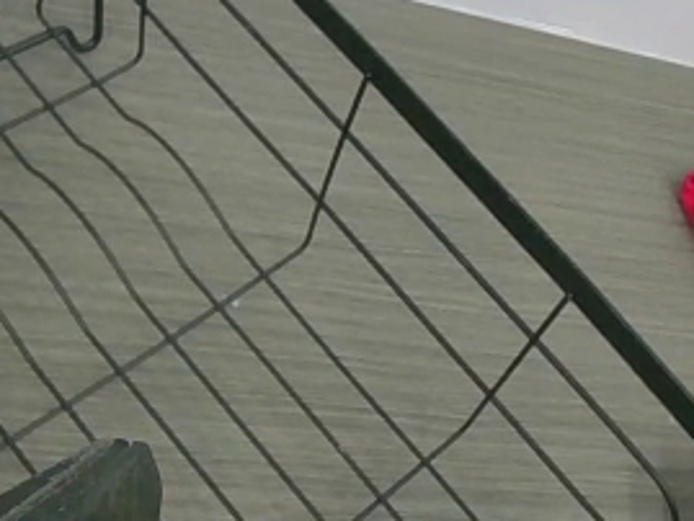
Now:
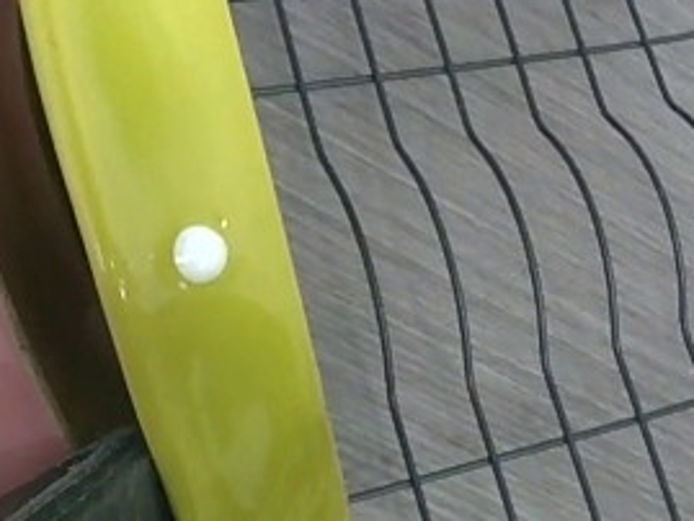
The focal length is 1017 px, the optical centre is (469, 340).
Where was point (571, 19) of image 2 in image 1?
[32, 86]
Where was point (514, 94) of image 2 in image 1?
[3, 153]
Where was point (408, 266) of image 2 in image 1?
out of view
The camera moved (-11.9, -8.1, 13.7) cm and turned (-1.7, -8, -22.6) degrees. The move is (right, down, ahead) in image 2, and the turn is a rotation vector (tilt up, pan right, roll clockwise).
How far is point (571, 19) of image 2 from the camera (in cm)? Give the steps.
Same point in image 1: (32, 86)
Lens distortion: small
Corrected for the turn = (32, 86) rotated by (1.7, 8, 22.6) degrees = (315, -52)
Shift in x = 315 - 571 = -256 px
Pixels from centre = 315 - 469 = -154 px
Depth = (focal length * move right - pixels from centre * move ahead) / shift = (1017 * (-11.9) - (-154) * 13.7) / (-256) = (-12102.3 - (-2109.8)) / (-256) = -9992.5 / (-256) = 39.0 cm
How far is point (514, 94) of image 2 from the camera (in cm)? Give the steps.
Same point in image 1: (3, 153)
Lens distortion: small
Corrected for the turn = (3, 153) rotated by (1.7, 8, 22.6) degrees = (266, 0)
Shift in x = 266 - 514 = -248 px
Pixels from centre = 266 - 469 = -203 px
Depth = (focal length * move right - pixels from centre * move ahead) / shift = (1017 * (-11.9) - (-203) * 13.7) / (-248) = (-12102.3 - (-2781.1)) / (-248) = -9321.2 / (-248) = 37.6 cm
